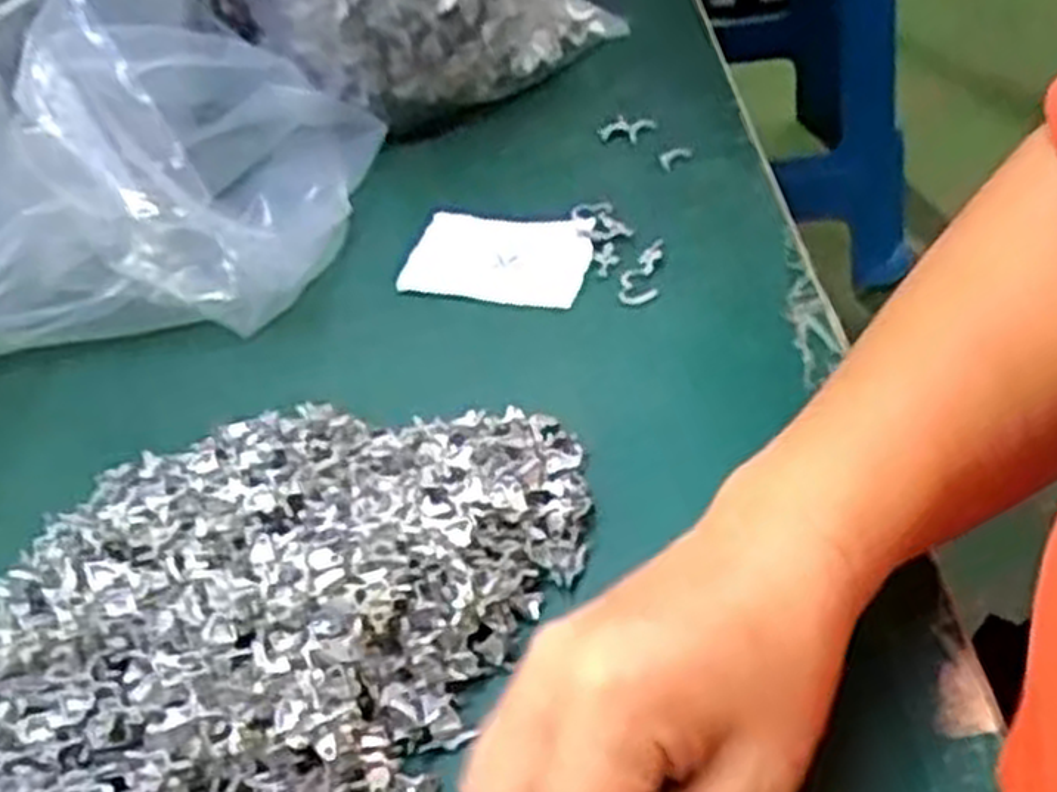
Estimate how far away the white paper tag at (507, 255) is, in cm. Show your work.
Endpoints: (409, 255), (590, 266)
True span ≈ 7.7 cm
Span in pixels = √((590 - 409)² + (266 - 255)²) = 181 px
Focal length ≈ 1120 px
Depth = focal length × true span / span in pixels = 1120 × 7.7 / 181 = 47.6 cm
